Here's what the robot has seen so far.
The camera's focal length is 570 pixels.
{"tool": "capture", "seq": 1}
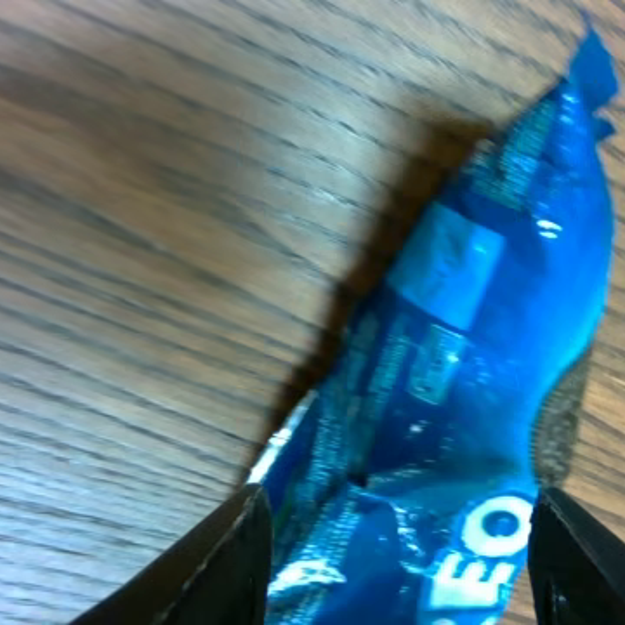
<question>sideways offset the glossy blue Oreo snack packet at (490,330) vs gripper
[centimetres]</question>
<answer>1.8 centimeters to the right.</answer>
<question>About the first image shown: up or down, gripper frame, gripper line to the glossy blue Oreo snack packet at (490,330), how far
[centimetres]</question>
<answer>2.2 centimeters up.</answer>
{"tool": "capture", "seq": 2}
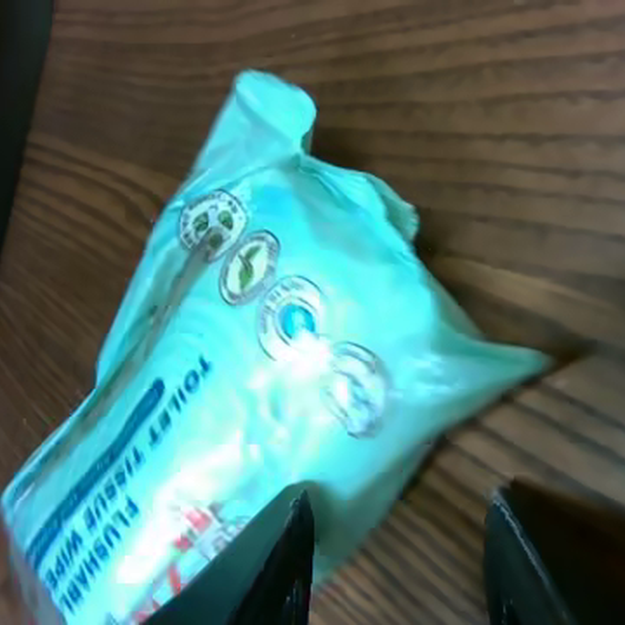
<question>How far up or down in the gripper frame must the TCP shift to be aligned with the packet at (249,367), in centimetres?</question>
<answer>2.5 centimeters up.</answer>
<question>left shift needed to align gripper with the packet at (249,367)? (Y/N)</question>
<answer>Y.</answer>
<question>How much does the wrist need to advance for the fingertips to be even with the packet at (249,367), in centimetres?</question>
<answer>0.7 centimeters.</answer>
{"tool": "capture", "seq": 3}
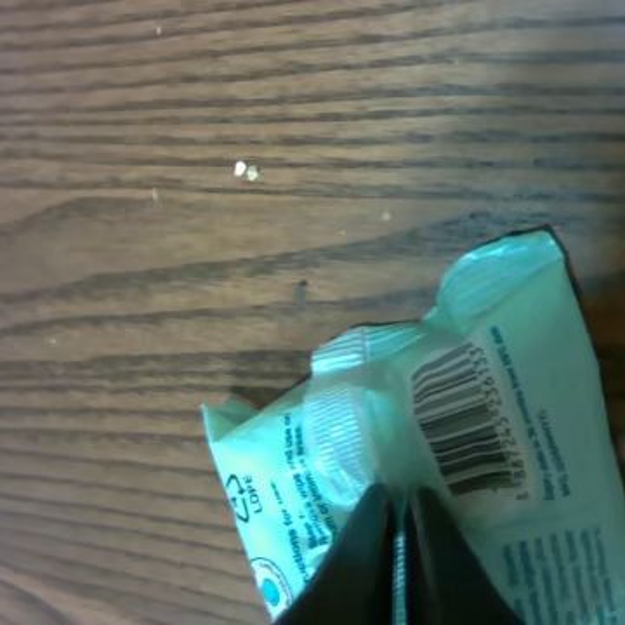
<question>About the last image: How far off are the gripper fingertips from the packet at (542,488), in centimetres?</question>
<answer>2.5 centimeters.</answer>
